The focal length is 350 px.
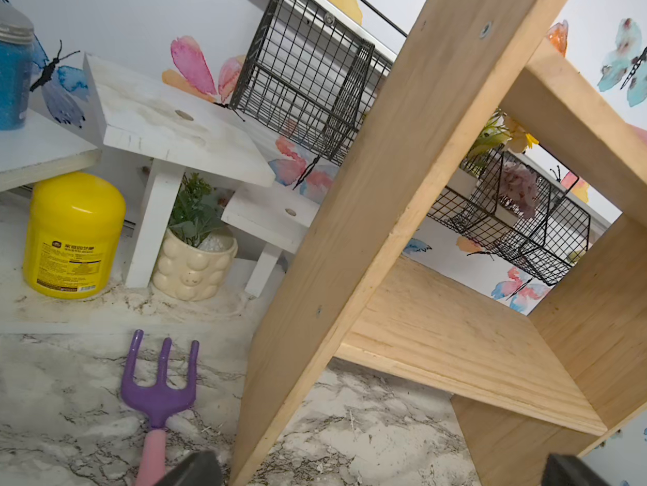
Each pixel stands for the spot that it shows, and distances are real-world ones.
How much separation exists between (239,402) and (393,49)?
479mm

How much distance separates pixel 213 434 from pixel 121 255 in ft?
0.84

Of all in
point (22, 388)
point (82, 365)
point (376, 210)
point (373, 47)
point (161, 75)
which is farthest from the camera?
point (161, 75)

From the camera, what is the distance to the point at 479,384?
0.30 meters

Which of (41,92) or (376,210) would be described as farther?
(41,92)

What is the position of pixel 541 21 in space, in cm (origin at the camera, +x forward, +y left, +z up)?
(15.9, -10.4, 9.9)

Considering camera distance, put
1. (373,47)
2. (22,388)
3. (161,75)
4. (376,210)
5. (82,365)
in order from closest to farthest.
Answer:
(376,210), (22,388), (82,365), (373,47), (161,75)

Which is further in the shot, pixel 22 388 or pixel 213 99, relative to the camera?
pixel 213 99

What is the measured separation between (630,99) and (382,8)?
0.47 meters

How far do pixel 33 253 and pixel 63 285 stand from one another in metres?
0.04

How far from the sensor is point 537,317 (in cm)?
50.4

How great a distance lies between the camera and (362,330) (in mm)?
281

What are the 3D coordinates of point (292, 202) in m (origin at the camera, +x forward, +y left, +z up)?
(0.550, 0.041, 0.055)

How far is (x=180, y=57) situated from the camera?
1.697 ft

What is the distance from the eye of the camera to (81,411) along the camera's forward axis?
0.36 m

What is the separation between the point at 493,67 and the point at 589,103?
2.50 inches

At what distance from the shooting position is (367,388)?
0.54 metres

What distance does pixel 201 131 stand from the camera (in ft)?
1.28

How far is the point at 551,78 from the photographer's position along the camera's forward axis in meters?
0.17

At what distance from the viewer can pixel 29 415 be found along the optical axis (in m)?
0.34

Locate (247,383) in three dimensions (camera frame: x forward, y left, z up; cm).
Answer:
(44.0, 9.1, -16.4)

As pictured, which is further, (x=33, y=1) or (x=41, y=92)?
(x=41, y=92)

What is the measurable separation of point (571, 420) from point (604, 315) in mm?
161
